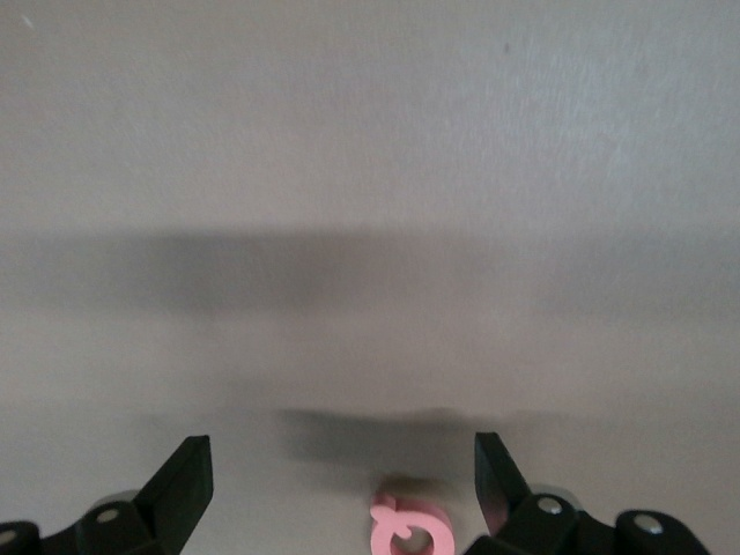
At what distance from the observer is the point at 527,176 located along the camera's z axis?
15.0cm

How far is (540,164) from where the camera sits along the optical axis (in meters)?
0.149

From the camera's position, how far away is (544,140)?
5.80 inches

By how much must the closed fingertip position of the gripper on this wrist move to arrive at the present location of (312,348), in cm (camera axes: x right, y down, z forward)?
(-1.2, -3.4, 0.4)

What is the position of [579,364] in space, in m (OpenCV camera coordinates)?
(0.074, 0.031, 0.160)

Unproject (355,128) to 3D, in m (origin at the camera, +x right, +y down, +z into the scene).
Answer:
(-0.006, -0.051, 0.152)

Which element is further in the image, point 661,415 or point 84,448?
point 84,448

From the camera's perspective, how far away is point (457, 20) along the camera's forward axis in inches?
5.62

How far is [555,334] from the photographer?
15.9 cm

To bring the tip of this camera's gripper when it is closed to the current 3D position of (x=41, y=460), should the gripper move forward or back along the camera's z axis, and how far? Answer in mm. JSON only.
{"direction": "forward", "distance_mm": 23}

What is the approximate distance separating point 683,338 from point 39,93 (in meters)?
0.244

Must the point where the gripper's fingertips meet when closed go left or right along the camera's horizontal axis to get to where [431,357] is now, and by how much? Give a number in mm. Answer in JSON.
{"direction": "right", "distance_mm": 32}

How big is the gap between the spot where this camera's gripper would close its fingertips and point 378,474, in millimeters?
24

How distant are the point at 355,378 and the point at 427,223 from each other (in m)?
0.063

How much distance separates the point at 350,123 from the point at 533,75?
0.201 ft

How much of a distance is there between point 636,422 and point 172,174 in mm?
191

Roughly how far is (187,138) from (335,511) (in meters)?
0.154

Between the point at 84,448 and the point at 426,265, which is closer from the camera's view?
the point at 426,265

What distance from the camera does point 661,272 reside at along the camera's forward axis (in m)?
0.152

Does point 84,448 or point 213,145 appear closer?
point 213,145

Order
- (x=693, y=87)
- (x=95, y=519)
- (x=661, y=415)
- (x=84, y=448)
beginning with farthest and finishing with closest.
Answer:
(x=84, y=448), (x=661, y=415), (x=693, y=87), (x=95, y=519)

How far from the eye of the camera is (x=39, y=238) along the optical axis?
6.63 inches

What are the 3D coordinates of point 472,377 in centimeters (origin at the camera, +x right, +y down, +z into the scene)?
(3.7, 3.6, 16.4)

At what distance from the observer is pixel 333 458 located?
0.175 m

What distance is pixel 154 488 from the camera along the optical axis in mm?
115

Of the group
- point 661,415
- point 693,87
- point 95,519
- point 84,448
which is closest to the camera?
point 95,519

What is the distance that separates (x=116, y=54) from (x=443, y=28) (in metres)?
0.112
